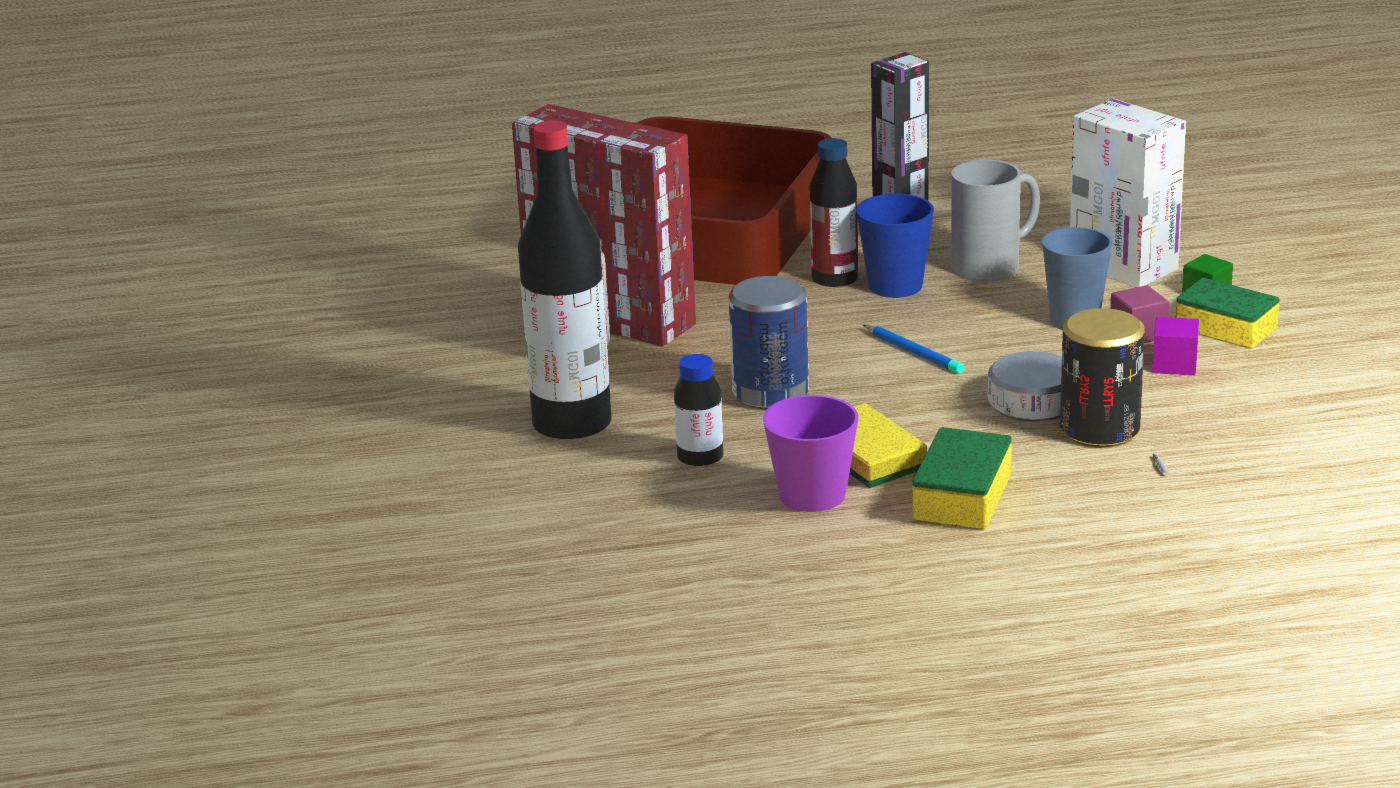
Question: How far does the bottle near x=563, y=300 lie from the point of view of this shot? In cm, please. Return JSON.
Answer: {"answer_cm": 233}

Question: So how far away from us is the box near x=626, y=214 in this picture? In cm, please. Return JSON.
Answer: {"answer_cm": 251}

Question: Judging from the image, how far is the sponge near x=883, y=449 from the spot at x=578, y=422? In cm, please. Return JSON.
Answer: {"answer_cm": 29}

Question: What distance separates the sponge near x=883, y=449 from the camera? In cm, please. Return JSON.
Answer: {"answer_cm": 230}

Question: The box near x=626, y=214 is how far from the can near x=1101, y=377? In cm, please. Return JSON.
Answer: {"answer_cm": 51}

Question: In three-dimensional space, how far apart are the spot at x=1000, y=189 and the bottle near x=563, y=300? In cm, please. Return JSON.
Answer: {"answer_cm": 53}

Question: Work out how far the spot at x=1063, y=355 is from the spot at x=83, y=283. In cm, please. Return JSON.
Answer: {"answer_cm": 109}

